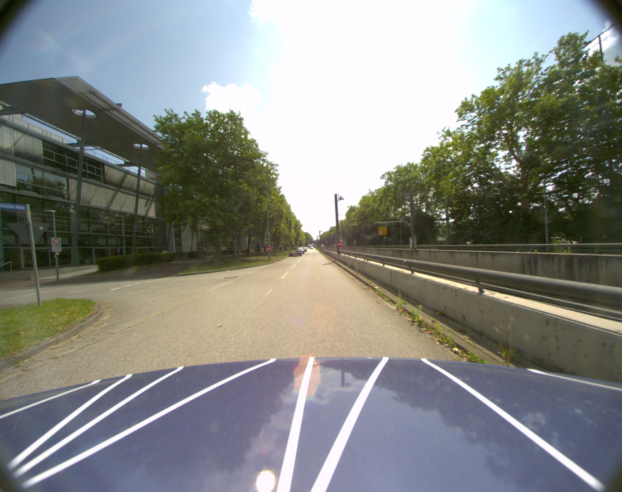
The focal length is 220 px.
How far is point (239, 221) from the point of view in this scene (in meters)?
22.0

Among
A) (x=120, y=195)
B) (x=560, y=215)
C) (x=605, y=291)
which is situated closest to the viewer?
(x=605, y=291)

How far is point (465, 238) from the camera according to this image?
99.7ft

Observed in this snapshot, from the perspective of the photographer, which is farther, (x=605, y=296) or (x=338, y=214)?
(x=338, y=214)

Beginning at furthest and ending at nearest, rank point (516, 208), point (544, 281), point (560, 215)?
point (516, 208) → point (560, 215) → point (544, 281)

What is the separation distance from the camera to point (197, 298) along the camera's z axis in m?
7.80

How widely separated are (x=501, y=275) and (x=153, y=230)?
57.1 meters

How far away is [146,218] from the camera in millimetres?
43678

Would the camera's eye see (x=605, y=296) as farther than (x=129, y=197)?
No

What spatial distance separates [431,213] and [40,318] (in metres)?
55.8

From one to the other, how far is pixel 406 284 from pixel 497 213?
2647cm

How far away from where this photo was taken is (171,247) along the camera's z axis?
48.0 meters

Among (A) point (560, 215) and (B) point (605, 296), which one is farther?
(A) point (560, 215)

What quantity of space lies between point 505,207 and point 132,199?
56.3m

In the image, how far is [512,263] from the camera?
11290mm

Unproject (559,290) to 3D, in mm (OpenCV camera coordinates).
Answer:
(10411, 1764, 9203)

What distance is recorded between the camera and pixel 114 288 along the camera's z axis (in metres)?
11.9

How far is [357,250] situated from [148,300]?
153 feet

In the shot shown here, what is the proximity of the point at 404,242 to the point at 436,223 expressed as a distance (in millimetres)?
8867

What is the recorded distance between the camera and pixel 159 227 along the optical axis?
4794 centimetres

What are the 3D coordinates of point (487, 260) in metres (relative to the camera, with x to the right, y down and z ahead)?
(10.35, 0.72, 12.89)

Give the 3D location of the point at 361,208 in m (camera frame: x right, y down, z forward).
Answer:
(15.29, -12.23, 67.90)

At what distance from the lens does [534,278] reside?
1024 centimetres
